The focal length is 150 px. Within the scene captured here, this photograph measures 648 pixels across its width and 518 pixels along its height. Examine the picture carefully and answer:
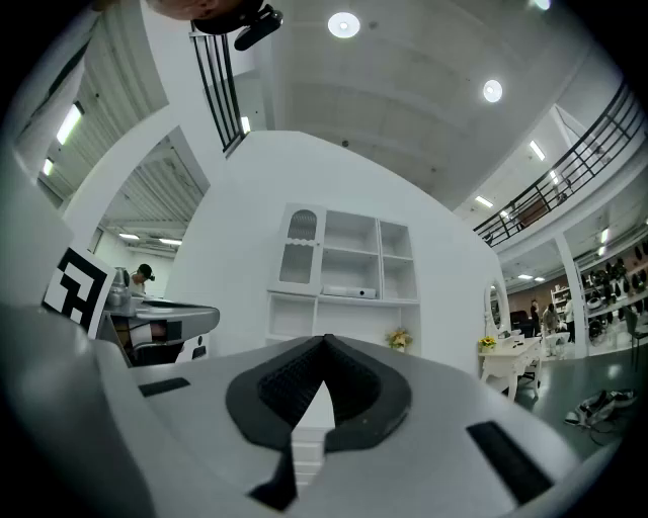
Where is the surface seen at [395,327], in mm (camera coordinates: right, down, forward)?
(549, 517, 1077)

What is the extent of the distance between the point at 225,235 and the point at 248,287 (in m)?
0.54

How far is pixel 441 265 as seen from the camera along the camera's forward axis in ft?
4.41

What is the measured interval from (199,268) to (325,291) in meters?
1.06

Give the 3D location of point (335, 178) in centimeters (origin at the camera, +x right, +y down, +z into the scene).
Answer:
(12.2, -92.4, 159.2)

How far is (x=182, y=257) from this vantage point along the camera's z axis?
1.08m

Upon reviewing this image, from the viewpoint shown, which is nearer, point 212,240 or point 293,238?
point 293,238

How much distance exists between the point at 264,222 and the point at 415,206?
1662mm

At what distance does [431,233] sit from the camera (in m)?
1.48

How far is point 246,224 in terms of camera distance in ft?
4.13

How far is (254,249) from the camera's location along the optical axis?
1.18 metres

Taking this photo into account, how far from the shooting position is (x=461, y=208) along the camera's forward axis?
3781 mm

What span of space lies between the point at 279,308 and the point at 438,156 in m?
6.21

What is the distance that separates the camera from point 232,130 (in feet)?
5.48

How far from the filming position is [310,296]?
857 millimetres

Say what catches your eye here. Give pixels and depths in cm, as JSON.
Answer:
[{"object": "cabinet door", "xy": [301, 248], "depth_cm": 95.3}]

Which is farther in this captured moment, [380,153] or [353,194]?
[380,153]

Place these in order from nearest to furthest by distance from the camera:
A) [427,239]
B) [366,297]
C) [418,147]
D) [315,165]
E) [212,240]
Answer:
[366,297]
[212,240]
[427,239]
[315,165]
[418,147]
